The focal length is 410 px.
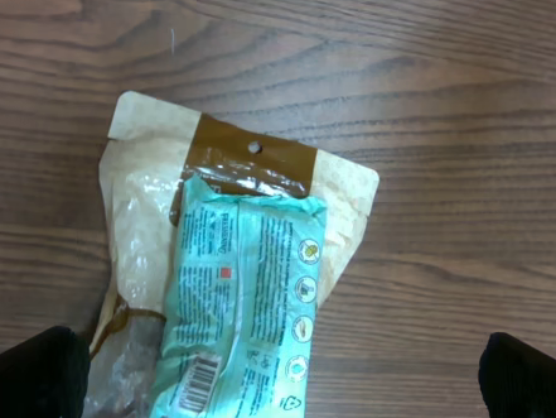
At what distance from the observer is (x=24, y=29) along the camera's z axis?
8.14 inches

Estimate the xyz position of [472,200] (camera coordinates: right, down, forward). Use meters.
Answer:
(0.125, -0.006, 0.263)

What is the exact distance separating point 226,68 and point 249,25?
1.05 inches

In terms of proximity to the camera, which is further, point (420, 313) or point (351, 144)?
point (420, 313)

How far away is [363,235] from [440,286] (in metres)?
0.065

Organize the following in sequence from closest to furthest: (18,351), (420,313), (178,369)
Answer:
(18,351), (178,369), (420,313)

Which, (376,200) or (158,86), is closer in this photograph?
(158,86)

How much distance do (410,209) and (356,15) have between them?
120mm

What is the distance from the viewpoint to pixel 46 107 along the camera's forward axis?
0.701 ft

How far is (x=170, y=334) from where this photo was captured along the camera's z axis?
0.655 feet

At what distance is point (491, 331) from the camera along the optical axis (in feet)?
0.922

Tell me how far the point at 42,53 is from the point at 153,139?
0.072 meters

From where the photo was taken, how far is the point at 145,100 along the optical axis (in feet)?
0.722

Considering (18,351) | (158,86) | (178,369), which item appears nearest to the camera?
(18,351)

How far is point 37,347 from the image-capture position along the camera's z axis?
0.267 feet

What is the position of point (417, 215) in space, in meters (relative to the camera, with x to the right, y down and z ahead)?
(0.089, 0.004, 0.259)

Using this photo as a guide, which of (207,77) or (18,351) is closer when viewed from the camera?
(18,351)

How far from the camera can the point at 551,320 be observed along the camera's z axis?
0.288 metres

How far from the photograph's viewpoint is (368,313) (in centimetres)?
26.3

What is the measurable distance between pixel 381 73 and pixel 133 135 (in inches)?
5.75

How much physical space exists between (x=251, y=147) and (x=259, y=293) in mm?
80

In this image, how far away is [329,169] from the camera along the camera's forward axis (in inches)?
9.39

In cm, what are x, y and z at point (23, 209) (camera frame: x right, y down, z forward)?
(-13.7, 0.0, 21.9)
